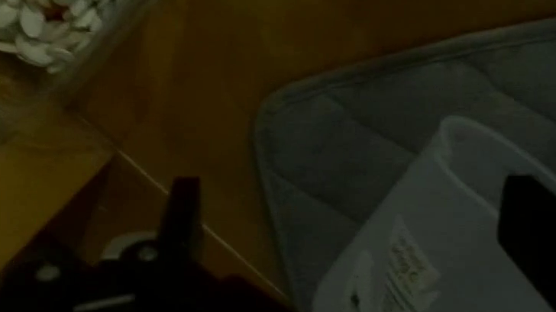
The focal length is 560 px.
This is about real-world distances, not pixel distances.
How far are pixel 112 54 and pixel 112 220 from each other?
0.112 m

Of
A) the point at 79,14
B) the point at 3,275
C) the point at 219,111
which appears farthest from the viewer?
the point at 219,111

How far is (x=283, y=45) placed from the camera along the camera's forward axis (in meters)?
0.311

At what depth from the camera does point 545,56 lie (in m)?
0.288

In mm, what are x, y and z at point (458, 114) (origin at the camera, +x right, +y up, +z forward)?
(97, 23, 306)

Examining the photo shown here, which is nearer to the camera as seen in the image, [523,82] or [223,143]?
[523,82]

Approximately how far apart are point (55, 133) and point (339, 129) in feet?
0.536

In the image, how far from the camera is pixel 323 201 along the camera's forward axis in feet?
1.115

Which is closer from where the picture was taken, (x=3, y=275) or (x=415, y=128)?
(x=3, y=275)

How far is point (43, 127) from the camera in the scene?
31.3cm

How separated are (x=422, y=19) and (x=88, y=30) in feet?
0.577

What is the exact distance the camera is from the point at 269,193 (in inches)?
13.47

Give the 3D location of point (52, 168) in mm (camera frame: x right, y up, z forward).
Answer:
(-121, -7, 296)

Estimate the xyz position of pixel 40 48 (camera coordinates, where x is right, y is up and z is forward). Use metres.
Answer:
(-0.127, 0.058, 0.291)

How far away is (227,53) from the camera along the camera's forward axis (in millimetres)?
317

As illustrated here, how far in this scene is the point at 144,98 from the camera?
13.11 inches

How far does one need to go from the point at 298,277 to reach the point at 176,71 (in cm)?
15.0

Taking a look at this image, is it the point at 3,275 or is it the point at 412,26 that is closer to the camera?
the point at 3,275

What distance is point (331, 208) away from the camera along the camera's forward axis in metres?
0.341

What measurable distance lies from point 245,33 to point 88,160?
117mm

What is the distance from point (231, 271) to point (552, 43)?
9.08 inches

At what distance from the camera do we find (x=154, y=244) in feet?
0.385

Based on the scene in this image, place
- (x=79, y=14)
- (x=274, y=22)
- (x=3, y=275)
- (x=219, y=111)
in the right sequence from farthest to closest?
(x=219, y=111) > (x=274, y=22) > (x=79, y=14) > (x=3, y=275)
